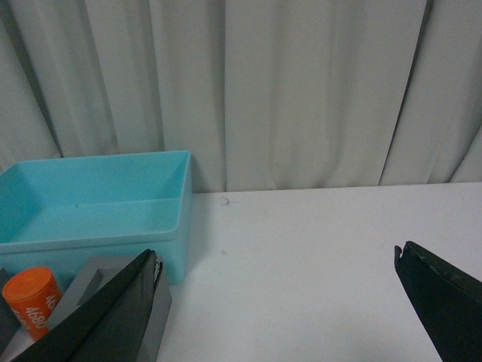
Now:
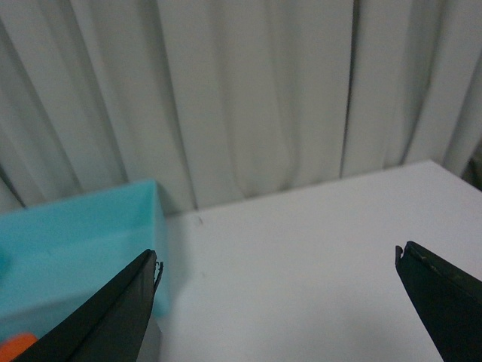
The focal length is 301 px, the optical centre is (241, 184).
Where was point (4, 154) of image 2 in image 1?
[54, 99]
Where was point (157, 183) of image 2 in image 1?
[192, 157]
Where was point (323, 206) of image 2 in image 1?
[357, 209]
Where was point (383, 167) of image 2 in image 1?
[428, 181]
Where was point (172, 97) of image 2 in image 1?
[224, 68]
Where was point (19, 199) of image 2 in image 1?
[58, 147]
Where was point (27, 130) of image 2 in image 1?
[79, 78]
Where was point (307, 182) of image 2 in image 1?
[343, 183]
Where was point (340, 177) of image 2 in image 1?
[380, 183]
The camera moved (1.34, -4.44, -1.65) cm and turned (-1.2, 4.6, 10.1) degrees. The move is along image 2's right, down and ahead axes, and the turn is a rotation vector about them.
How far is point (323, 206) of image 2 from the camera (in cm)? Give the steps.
Same point in image 1: (357, 209)
Lens distortion: small
Corrected for the turn = (357, 209) rotated by (1.2, -4.6, -10.1) degrees = (332, 184)
Parallax in y = 184 - 206 = -22 px
Pixels from centre = 184 - 184 = 0 px
Depth = (focal length · move down - pixels from centre · move ahead) / parallax = (301 · (-4.44) - 0 · (-1.65)) / (-22) = (-1336.44 - 0) / (-22) = -1336.44 / (-22) = 60.7 cm
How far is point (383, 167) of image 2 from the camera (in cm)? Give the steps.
Same point in image 1: (428, 181)
Lens distortion: small
Corrected for the turn = (428, 181) rotated by (1.2, -4.6, -10.1) degrees = (393, 146)
Parallax in y = 146 - 167 = -21 px
Pixels from centre = 146 - 184 = -38 px
Depth = (focal length · move down - pixels from centre · move ahead) / parallax = (301 · (-4.44) - (-38) · (-1.65)) / (-21) = (-1336.44 - 62.7) / (-21) = -1399.14 / (-21) = 66.6 cm
